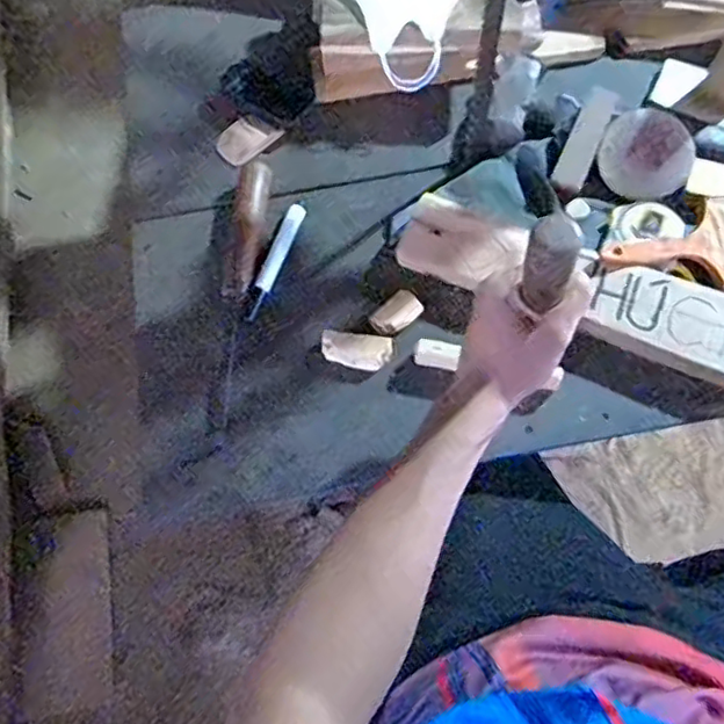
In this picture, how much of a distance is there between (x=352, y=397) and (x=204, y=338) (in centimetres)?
15.4

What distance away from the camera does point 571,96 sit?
0.708 meters

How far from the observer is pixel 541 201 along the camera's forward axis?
0.694 metres

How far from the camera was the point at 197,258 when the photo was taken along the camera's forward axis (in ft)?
2.302

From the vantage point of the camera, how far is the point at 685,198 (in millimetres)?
677

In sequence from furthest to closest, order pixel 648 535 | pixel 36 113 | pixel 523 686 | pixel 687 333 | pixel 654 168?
pixel 36 113
pixel 648 535
pixel 654 168
pixel 687 333
pixel 523 686

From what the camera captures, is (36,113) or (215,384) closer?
(215,384)

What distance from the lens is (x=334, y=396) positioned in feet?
2.113

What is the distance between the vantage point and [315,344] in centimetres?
65.9

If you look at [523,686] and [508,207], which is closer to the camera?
[523,686]

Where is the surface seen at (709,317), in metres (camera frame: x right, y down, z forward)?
(0.303, -0.039, 0.611)

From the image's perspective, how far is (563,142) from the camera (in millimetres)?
706

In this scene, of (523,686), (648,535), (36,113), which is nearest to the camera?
(523,686)

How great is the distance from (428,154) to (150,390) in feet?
1.226

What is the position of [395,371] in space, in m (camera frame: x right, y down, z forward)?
(0.030, 0.009, 0.644)

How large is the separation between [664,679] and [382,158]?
1.787 ft

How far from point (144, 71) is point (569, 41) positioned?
0.492m

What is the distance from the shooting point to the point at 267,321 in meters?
0.671

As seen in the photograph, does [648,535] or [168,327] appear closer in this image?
[168,327]

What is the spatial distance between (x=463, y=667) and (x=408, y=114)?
54.9cm

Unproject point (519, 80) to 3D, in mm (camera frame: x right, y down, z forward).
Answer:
(167, -299, 744)

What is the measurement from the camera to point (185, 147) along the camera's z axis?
760mm

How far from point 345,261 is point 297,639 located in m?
0.386
